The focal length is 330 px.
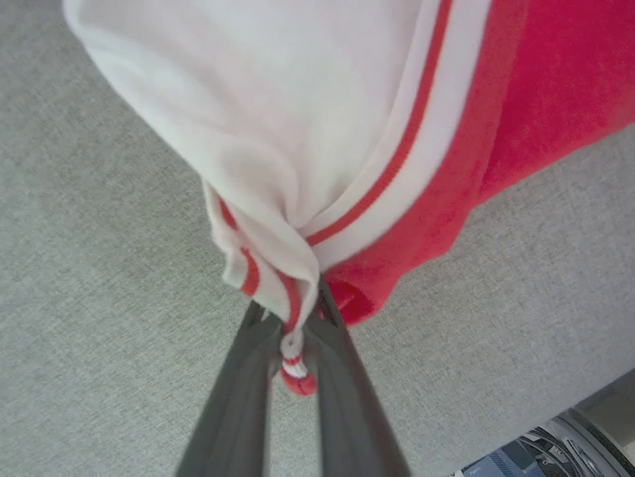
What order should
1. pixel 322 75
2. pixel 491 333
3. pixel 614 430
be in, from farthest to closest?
pixel 614 430, pixel 491 333, pixel 322 75

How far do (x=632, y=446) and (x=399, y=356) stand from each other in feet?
1.064

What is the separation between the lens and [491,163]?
118mm

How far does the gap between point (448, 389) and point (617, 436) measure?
0.293 meters

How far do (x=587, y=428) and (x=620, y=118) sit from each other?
35.7 cm

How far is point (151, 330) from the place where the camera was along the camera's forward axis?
13.4cm

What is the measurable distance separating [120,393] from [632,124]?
0.240 meters

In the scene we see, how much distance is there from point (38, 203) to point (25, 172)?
1.2 centimetres

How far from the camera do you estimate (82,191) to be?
0.115 m

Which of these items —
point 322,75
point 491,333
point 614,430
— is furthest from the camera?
point 614,430

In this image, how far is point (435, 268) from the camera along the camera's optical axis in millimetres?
138

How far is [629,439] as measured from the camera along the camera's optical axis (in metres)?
0.298

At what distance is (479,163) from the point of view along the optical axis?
0.114 metres

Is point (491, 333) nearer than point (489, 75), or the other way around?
point (489, 75)

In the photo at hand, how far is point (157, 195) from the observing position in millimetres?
118

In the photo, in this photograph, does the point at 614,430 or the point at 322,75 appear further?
the point at 614,430

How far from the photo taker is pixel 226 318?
0.136 m

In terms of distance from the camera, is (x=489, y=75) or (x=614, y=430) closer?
(x=489, y=75)

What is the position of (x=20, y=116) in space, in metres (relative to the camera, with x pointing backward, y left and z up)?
(-0.107, 0.107, 0.044)

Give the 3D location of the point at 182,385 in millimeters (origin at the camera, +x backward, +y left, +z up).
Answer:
(-142, 60, -65)

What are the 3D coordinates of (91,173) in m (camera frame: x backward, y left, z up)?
(-0.114, 0.083, 0.024)

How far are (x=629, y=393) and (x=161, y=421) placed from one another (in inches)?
17.10

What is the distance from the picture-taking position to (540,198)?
13.1cm
